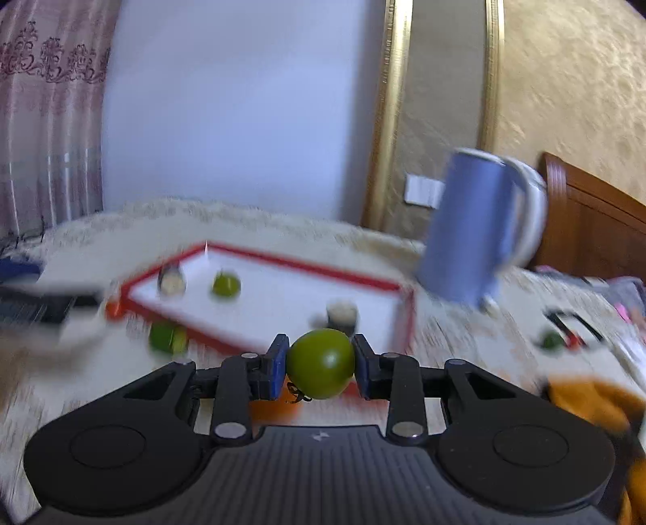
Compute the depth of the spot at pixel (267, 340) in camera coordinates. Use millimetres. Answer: Looks like 297 mm.
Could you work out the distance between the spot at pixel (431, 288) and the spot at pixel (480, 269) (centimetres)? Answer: Around 8.5 cm.
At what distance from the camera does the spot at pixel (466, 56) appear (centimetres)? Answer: The camera is 73.0 cm from the spot at pixel (466, 56).
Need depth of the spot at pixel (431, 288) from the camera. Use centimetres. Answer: Maybe 45.3 cm.
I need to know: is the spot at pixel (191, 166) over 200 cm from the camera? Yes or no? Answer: No
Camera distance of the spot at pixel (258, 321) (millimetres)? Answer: The spot at pixel (258, 321) sits about 323 mm away.
